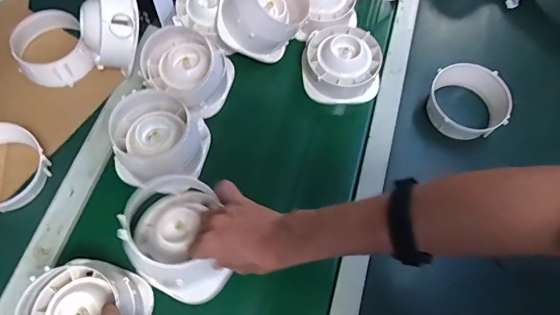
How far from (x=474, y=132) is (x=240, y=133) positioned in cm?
40.1

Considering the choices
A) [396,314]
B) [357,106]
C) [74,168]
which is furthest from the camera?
[357,106]

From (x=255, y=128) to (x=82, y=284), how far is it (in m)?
0.38

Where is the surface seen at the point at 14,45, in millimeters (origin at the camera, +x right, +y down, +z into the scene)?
(-433, -182, 656)

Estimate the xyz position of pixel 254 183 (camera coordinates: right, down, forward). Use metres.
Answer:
(-0.047, 0.048, 0.740)

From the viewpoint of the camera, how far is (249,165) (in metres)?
0.75

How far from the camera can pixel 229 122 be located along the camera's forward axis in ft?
2.49

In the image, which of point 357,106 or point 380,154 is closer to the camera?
point 380,154

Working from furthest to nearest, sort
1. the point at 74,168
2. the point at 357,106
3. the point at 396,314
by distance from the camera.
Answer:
the point at 357,106
the point at 74,168
the point at 396,314

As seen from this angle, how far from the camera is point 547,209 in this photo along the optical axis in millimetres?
295

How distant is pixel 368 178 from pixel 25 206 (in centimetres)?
52.8

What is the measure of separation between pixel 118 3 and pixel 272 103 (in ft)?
0.99

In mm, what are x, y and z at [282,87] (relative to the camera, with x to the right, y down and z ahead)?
(5, -130, 745)

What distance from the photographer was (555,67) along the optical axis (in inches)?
29.74

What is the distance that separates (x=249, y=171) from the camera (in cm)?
74.5

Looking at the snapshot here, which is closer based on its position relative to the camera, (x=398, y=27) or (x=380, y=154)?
(x=380, y=154)

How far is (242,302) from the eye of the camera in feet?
1.82

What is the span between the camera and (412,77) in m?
0.74

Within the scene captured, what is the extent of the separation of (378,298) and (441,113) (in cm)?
31.2

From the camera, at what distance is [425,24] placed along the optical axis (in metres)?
0.80

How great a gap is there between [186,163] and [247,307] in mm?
228

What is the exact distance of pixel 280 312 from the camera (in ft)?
1.83
